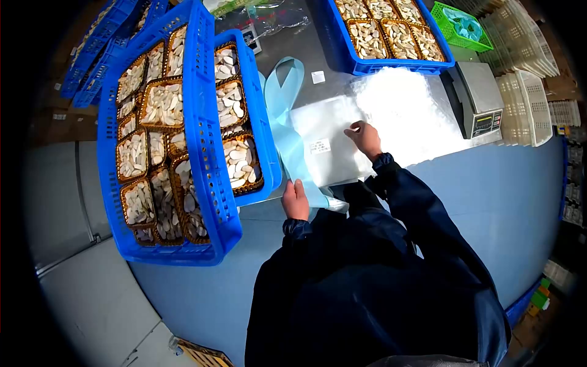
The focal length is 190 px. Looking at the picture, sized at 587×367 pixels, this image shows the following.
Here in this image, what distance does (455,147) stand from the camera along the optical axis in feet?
1.76

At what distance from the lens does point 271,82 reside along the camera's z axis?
21.30 inches

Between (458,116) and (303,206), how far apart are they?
0.68 m

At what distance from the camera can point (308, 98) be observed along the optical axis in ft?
1.88

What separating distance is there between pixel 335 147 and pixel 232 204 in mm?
357

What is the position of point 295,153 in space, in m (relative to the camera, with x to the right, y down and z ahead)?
(-0.029, -0.074, 0.461)

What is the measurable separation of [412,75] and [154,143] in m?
0.78

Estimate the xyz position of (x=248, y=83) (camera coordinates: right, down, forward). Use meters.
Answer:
(-0.120, -0.204, 0.330)

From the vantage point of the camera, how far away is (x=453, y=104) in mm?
524

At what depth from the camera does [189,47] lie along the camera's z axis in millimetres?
220

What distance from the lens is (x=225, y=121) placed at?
35.0 centimetres

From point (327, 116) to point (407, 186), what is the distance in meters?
0.32

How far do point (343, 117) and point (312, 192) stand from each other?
258 mm

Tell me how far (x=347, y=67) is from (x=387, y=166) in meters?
0.40

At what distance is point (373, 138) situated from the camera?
446 millimetres

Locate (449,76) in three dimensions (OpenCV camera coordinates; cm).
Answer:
(55.7, -42.0, 49.0)

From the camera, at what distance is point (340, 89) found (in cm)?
56.8

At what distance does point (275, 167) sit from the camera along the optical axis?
41.4 cm
